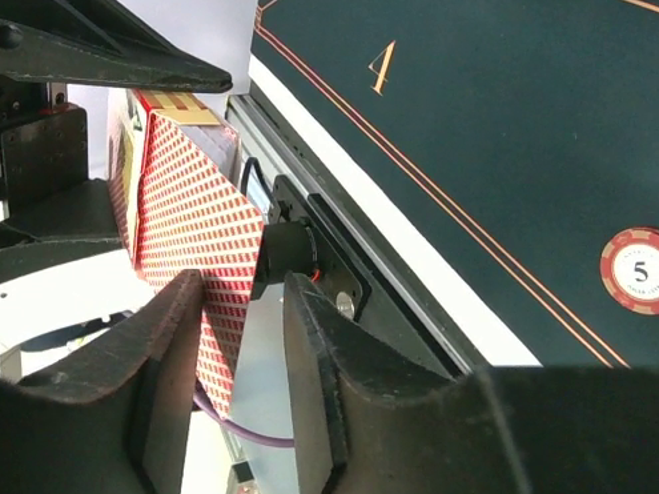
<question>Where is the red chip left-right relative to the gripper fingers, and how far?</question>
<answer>0.186 m to the right</answer>
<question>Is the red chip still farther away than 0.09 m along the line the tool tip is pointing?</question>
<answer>No</answer>
